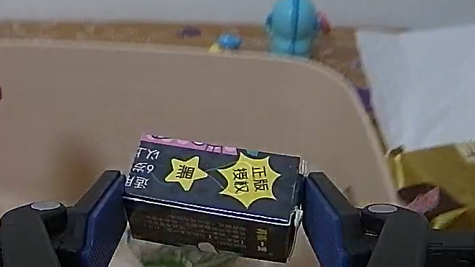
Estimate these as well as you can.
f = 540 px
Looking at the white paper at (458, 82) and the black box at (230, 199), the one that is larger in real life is the white paper.
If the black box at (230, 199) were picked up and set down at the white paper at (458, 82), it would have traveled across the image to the right.
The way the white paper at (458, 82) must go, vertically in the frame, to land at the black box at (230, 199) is down.
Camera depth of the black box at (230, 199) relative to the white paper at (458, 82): closer.
